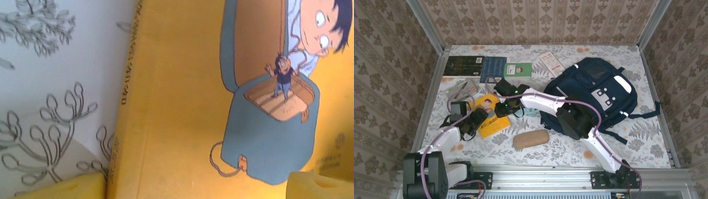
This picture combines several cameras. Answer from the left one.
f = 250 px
[INFO] the cover at column 198, row 97 ahead of fingertips along the gripper's axis: 1.3 cm
[INFO] offset from gripper axis to the cover at column 198, row 97: left: 0.0 cm / up: 2.9 cm
